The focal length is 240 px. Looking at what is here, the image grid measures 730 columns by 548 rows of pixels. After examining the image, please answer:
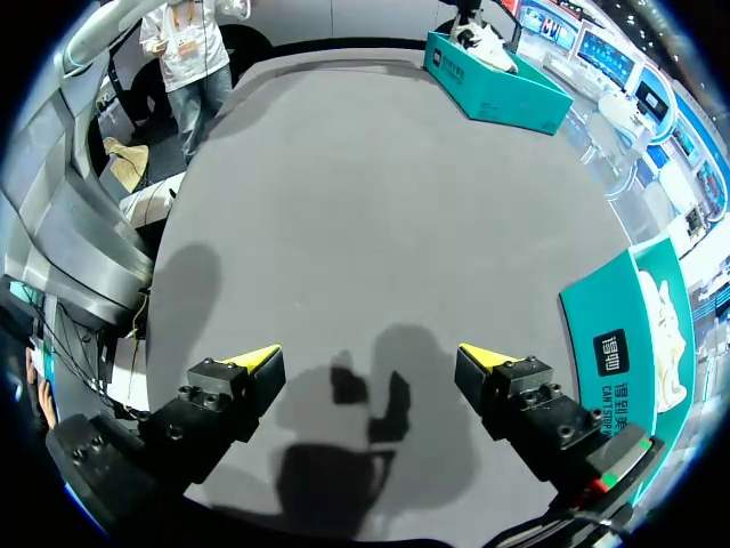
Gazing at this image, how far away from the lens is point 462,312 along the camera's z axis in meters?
0.265

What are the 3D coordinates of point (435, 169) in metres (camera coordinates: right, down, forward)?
(0.105, -0.151, 0.361)

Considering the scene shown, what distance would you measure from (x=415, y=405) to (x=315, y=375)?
0.111 m

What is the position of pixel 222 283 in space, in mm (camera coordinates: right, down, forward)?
(-190, 27, 271)

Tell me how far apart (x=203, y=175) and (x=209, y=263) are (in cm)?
20.4

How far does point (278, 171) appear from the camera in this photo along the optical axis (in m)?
0.354

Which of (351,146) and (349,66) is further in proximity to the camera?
(349,66)

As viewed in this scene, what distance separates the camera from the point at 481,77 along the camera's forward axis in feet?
1.127

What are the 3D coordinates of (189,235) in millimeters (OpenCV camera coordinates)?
(-282, -43, 301)

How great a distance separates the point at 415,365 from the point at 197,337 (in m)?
0.267

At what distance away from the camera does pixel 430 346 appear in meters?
0.248

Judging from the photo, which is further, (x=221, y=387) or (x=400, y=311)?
(x=400, y=311)

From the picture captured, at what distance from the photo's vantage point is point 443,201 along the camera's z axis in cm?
33.3

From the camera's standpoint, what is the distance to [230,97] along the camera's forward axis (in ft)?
1.643

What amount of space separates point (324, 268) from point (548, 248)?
0.335 meters

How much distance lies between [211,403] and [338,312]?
0.682 ft

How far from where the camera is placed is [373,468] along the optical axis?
7.36 inches

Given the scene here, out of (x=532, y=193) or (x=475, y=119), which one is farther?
(x=475, y=119)

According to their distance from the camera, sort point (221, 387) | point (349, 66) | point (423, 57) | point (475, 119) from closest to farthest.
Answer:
point (221, 387) < point (475, 119) < point (349, 66) < point (423, 57)

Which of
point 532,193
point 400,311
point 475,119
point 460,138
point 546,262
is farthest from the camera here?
point 475,119

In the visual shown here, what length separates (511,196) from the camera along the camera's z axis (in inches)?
13.58

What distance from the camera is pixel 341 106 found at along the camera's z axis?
444 mm

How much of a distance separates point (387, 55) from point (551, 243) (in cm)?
83.6
